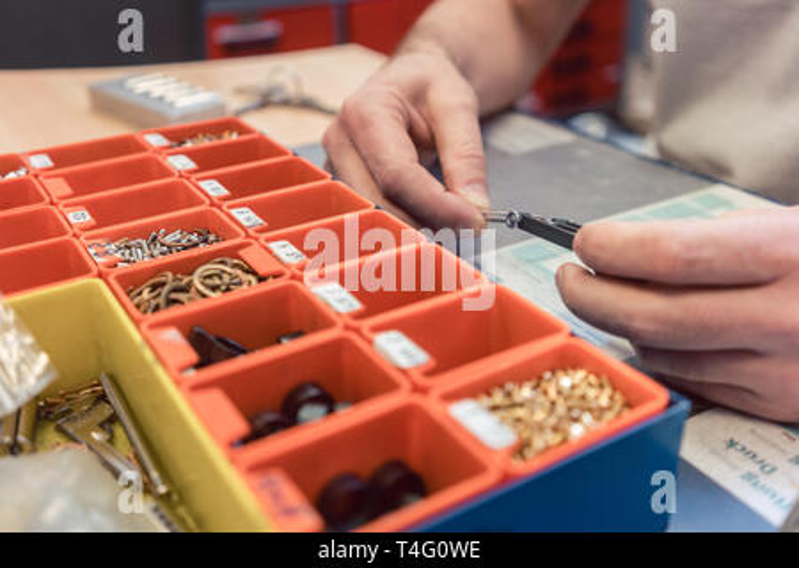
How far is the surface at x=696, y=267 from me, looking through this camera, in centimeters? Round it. 40 cm
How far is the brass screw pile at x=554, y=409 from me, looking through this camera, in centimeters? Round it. 38 cm
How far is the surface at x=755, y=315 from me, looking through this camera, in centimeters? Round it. 40 cm
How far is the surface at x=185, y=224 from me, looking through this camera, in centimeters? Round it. 50 cm
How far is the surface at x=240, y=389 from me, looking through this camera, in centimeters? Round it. 39 cm
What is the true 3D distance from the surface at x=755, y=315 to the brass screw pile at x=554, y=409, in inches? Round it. 3 in
